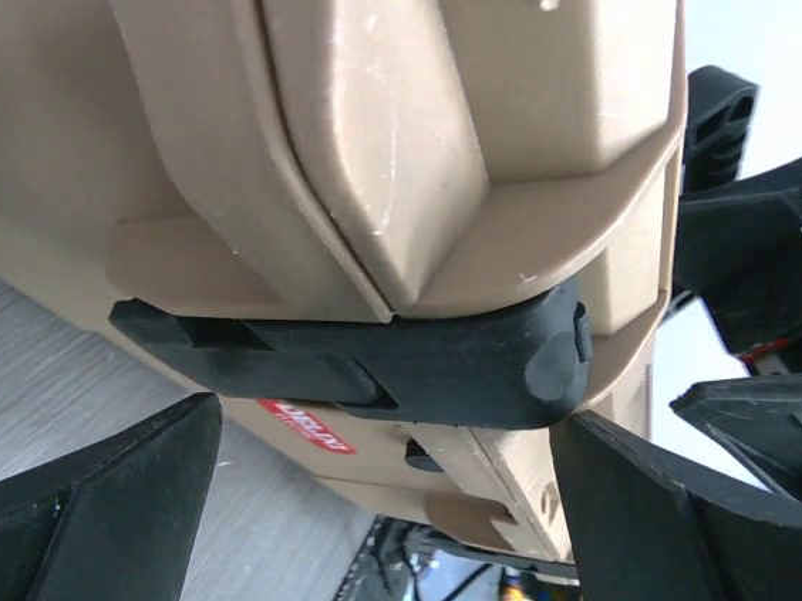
The side offset from the fingertips to the tan case at x=270, y=159 works out to 1.3 cm to the left.
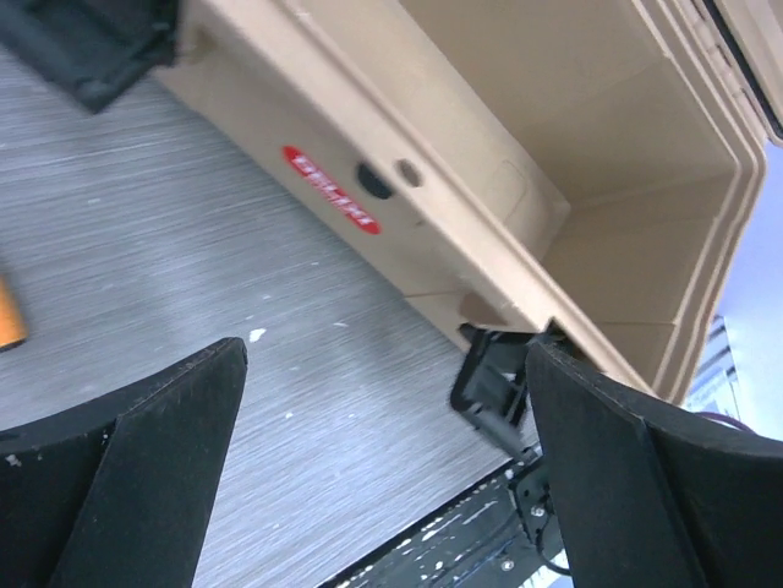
The side offset from the fingertips to the tan case at x=567, y=147 works out to 15.6 cm to the right.
